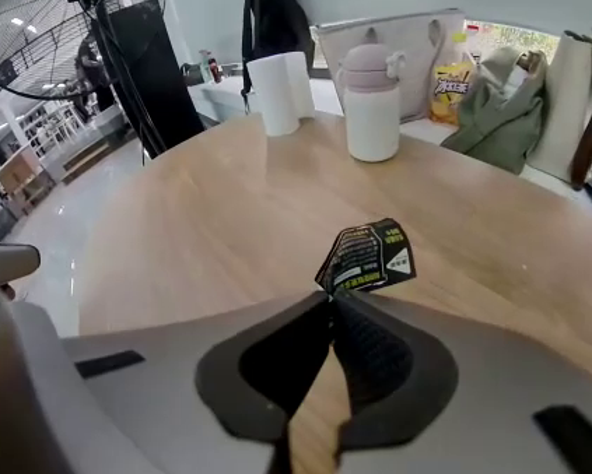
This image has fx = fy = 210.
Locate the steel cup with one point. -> I can't see the steel cup here.
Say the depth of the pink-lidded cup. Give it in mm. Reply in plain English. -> Looks like 194 mm.
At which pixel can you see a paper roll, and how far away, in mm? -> [280, 94], 293 mm
